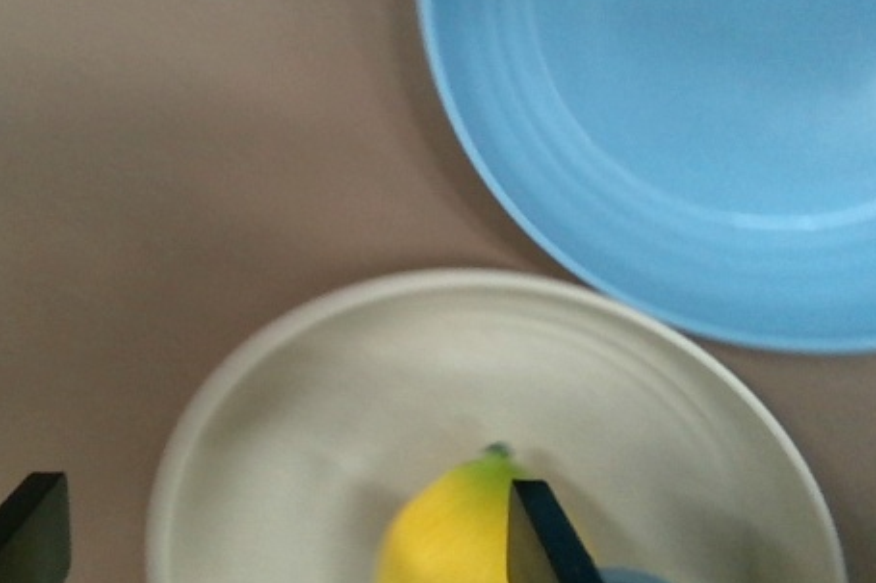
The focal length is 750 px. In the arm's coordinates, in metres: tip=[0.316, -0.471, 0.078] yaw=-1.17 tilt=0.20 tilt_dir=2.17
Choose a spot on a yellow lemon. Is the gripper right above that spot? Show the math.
Yellow lemon: pixel (443, 582)
Going straight down, the gripper lands at: (346, 409)
Offset right in the image ≈ 0.032 m
Offset up in the image ≈ -0.029 m
Image right, in the arm's axes = (cos(yaw), sin(yaw)) = (cos(-1.17), sin(-1.17)) = (0.390, -0.921)
Image up, in the arm's axes = (-sin(yaw), cos(yaw)) = (0.921, 0.390)
Move = offset right × image right + offset up × image up = 0.032 × (0.390, -0.921) + (-0.029) × (0.921, 0.390) = (-0.014, -0.041) m
Goal = tip + move = (0.316, -0.471) + (-0.014, -0.041) = (0.302, -0.512) m
Distance to move = √((-0.014)² + (-0.041)²) = 0.043 m
Lined up (within 0.02 m)? 0.043 ≥ 0.02, so no
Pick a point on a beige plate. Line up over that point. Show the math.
Beige plate: pixel (274, 420)
Going straight down, the gripper lands at: (346, 409)
Offset right in the image ≈ -0.023 m
Offset up in the image ≈ -0.005 m
Image right, in the arm's axes = (cos(yaw), sin(yaw)) = (cos(-1.17), sin(-1.17)) = (0.390, -0.921)
Image up, in the arm's axes = (-sin(yaw), cos(yaw)) = (0.921, 0.390)
Move = offset right × image right + offset up × image up = -0.023 × (0.390, -0.921) + (-0.005) × (0.921, 0.390) = (-0.014, 0.019) m
Goal = tip + move = (0.316, -0.471) + (-0.014, 0.019) = (0.302, -0.452) m
Distance to move = √((-0.014)² + 0.019²) = 0.024 m
Lined up before the move (within 0.02 m)? 0.024 ≥ 0.02, so no
